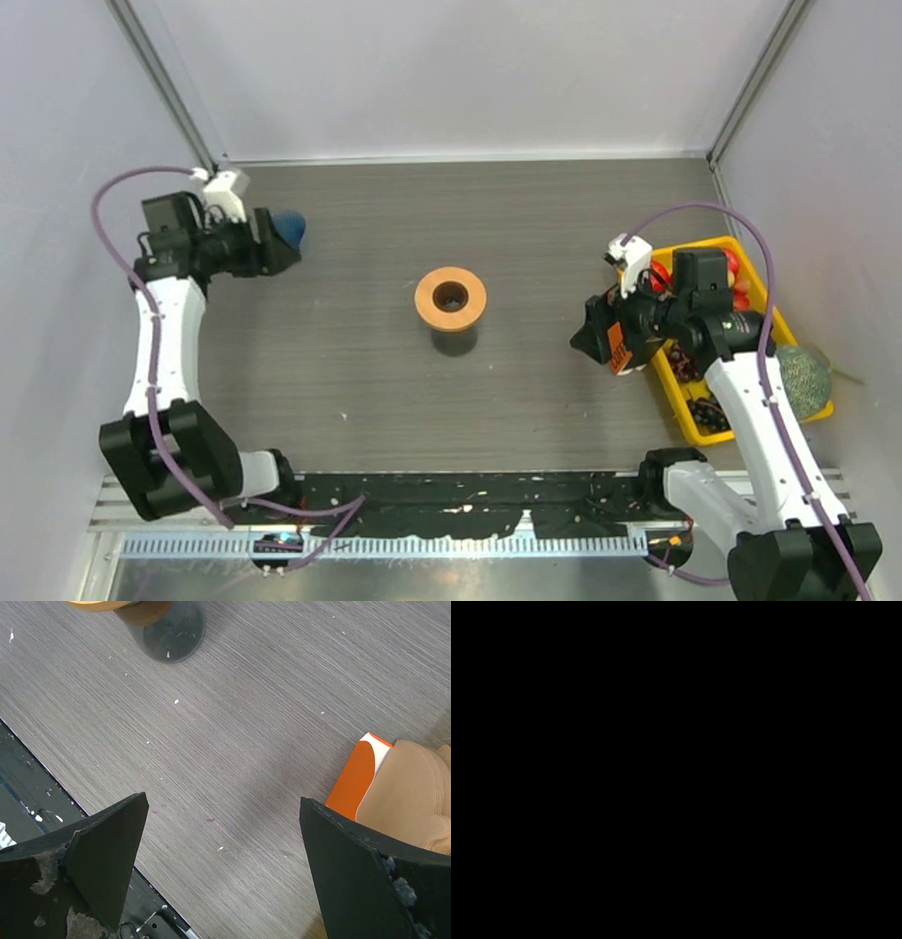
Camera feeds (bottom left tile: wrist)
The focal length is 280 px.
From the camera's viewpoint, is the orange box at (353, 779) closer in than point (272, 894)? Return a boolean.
True
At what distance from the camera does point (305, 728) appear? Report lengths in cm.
About 30.8 cm.
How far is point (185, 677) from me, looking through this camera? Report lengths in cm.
About 33.9 cm.
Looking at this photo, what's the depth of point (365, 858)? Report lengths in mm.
About 80 mm.
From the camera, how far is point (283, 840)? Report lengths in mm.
About 310 mm.
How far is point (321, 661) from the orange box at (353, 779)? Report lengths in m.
About 0.143 m.
